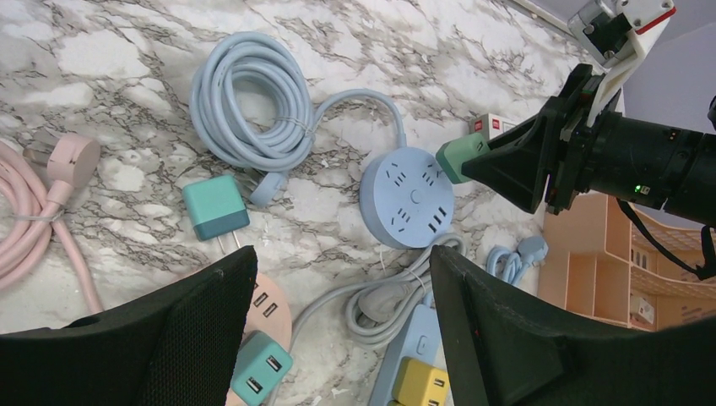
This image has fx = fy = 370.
Q: If the camera pans steadily, which direction, right or left, makes the teal charger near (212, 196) drop out of view soonest?
A: right
Q: If the gripper must move away from the teal charger, should it shift right or left in this view?
A: right
